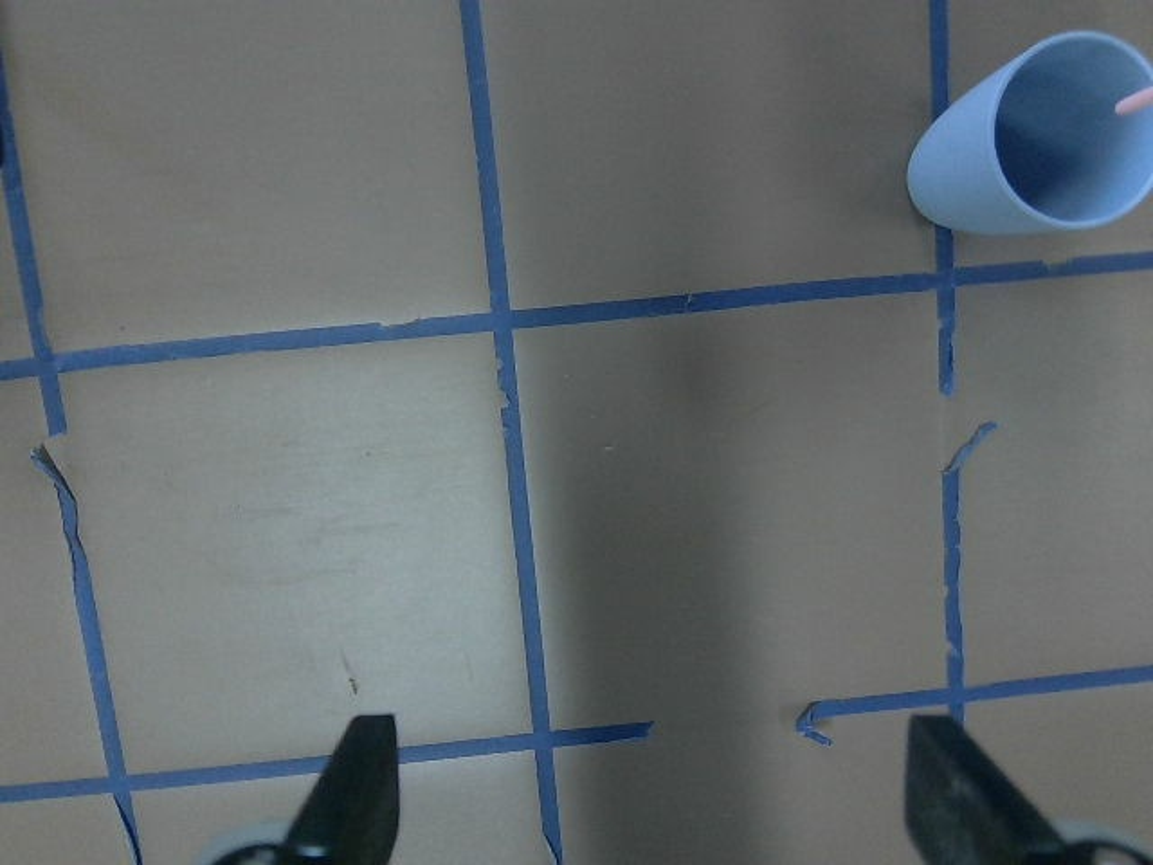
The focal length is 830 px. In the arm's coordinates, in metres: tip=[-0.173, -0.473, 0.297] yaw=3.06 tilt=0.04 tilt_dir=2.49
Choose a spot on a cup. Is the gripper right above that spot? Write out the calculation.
Cup: at (1031, 154)
Spot straight below the gripper: (586, 470)
Error right in the image: about 0.222 m
Error up in the image: about 0.163 m
Image right, in the arm's axes = (cos(yaw), sin(yaw)) = (cos(3.06), sin(3.06)) = (-0.997, 0.082)
Image up, in the arm's axes = (-sin(yaw), cos(yaw)) = (-0.082, -0.997)
Move = error right * image right + error up * image up = 0.222 * (-0.997, 0.082) + 0.163 * (-0.082, -0.997) = (-0.235, -0.144) m
Target = tip + move = (-0.173, -0.473) + (-0.235, -0.144) = (-0.408, -0.617) m
Distance to move = sqrt((-0.235)^2 + (-0.144)^2) = 0.276 m
Lined up (within 0.02 m)? 0.276 >= 0.02, so no
